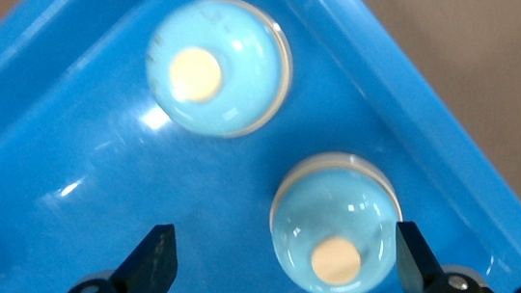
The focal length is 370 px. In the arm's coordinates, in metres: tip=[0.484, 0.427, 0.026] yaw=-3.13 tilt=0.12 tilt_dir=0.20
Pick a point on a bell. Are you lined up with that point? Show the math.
Bell: pixel (335, 238)
Where the gripper would land: (286, 229)
Offset right in the image: about 0.022 m
Offset up in the image: about 0.002 m
Image right, in the arm's axes = (cos(yaw), sin(yaw)) = (cos(-3.13), sin(-3.13)) = (-1.000, -0.012)
Image up, in the arm's axes = (-sin(yaw), cos(yaw)) = (0.012, -1.000)
Move = offset right * image right + offset up * image up = 0.022 * (-1.000, -0.012) + 0.002 * (0.012, -1.000) = (-0.022, -0.002) m
Target = tip + move = (0.484, 0.427) + (-0.022, -0.002) = (0.462, 0.425) m
Distance to move = sqrt((-0.022)^2 + (-0.002)^2) = 0.022 m
Lined up (within 0.02 m)? 0.022 >= 0.02, so no
